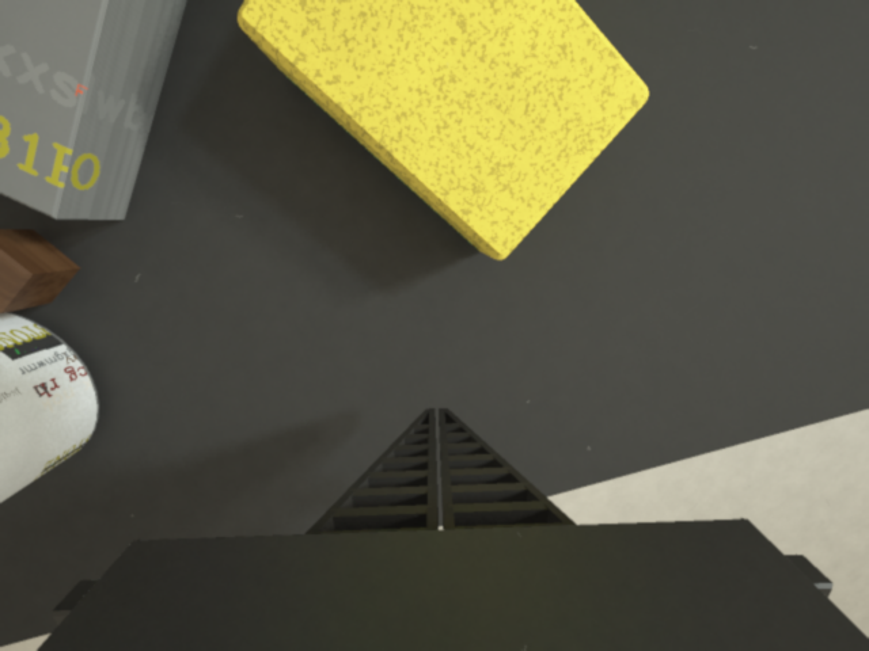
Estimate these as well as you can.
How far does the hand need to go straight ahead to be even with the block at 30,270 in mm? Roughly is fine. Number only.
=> 13
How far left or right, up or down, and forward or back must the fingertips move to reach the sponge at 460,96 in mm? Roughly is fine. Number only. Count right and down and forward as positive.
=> (+6, -92, +1)
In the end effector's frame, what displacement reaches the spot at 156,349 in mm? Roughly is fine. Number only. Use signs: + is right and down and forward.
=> (-109, -13, +29)
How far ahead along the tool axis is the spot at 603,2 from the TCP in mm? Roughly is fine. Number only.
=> 37
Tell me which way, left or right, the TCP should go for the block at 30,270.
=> left
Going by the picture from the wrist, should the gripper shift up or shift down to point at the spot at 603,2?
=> up
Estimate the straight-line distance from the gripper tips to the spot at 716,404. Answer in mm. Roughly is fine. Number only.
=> 127
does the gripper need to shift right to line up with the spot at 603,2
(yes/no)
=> Yes
